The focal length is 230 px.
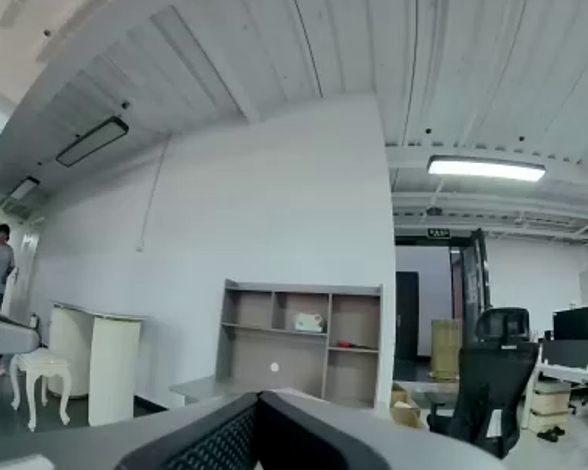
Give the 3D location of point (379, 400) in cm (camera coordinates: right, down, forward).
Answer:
(46.5, 82.5, 99.9)

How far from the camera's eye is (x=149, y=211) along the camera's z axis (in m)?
1.913

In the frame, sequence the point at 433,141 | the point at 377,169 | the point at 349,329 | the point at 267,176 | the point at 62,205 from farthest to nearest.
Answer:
1. the point at 62,205
2. the point at 433,141
3. the point at 267,176
4. the point at 377,169
5. the point at 349,329

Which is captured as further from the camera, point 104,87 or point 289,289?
point 104,87

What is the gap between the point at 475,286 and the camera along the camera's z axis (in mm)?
3179

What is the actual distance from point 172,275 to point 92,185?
2162 millimetres

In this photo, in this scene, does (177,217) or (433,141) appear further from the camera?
(433,141)

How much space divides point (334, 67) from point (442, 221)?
2.735m

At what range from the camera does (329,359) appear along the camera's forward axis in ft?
3.793

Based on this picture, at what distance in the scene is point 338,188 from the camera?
60.08 inches

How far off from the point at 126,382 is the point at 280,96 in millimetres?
2415

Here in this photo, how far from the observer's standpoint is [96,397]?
87.0 centimetres

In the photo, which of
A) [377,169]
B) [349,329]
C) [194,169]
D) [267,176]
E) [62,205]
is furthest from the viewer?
[62,205]

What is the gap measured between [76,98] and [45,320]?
8.813 ft

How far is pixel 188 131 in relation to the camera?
2186 mm

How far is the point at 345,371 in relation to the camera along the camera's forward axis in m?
1.115

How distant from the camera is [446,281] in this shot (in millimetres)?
4058

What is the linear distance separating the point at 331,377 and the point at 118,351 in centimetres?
124.6

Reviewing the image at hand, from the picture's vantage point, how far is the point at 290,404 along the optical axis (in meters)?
0.085

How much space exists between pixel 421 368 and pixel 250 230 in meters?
4.186

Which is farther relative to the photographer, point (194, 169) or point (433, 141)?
point (433, 141)

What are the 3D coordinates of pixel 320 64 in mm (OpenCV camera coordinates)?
(222, -1297, 1658)

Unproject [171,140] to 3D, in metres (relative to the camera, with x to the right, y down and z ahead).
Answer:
(-1.222, -1.017, 2.211)
